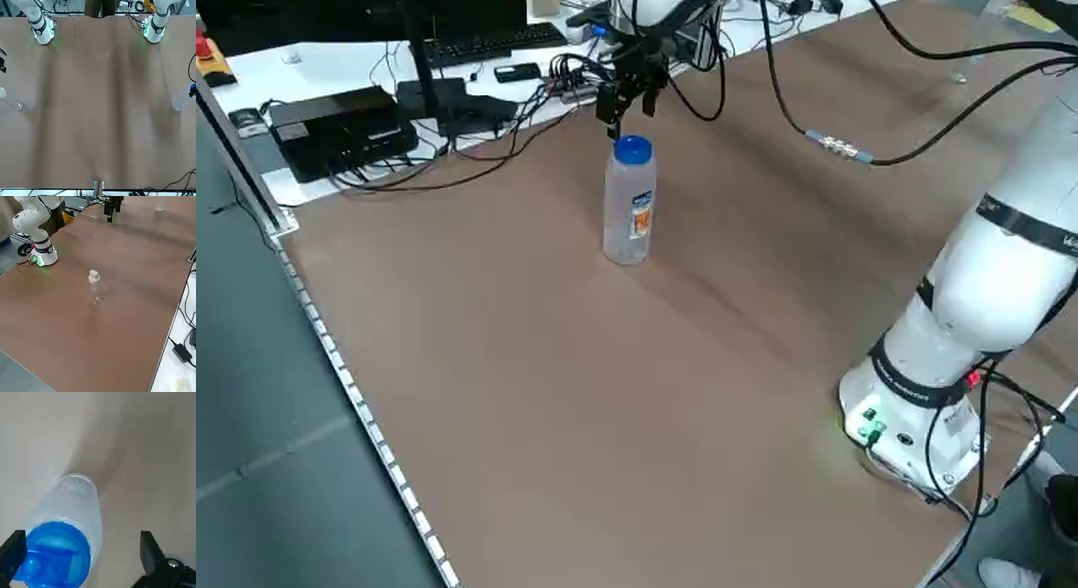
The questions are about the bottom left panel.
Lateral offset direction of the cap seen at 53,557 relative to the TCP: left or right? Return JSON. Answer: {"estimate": "left"}
